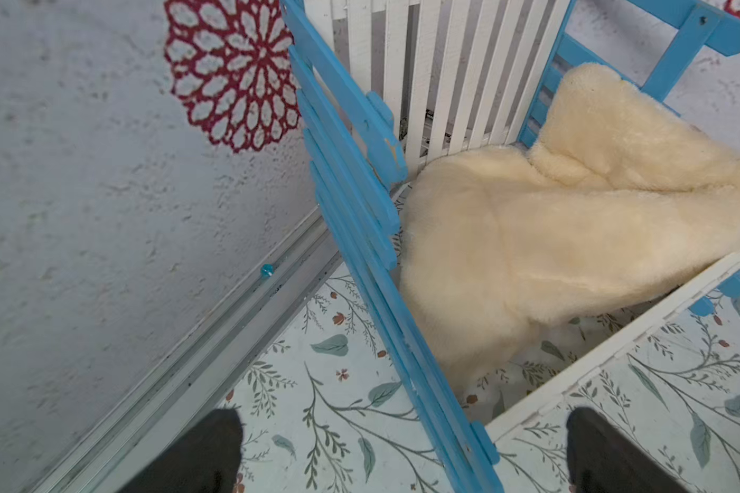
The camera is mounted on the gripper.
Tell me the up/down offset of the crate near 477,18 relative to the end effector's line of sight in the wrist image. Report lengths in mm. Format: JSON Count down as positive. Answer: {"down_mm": -101}
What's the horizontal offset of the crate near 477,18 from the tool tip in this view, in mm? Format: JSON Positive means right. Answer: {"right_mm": 62}
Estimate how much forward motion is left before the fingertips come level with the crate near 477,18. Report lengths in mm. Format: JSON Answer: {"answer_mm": 312}
